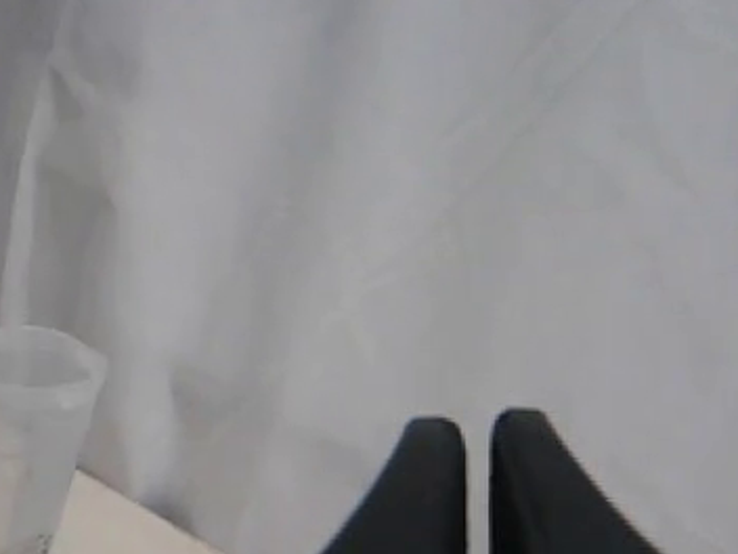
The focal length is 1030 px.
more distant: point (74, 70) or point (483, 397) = point (74, 70)
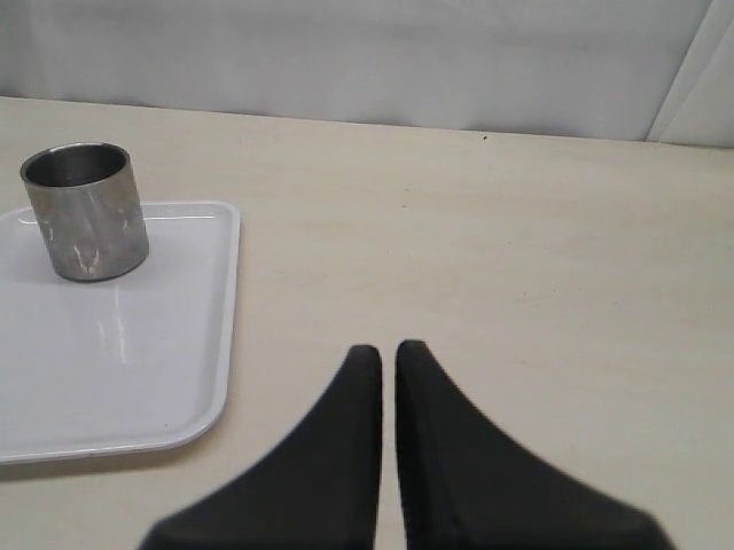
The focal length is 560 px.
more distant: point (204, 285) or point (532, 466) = point (204, 285)
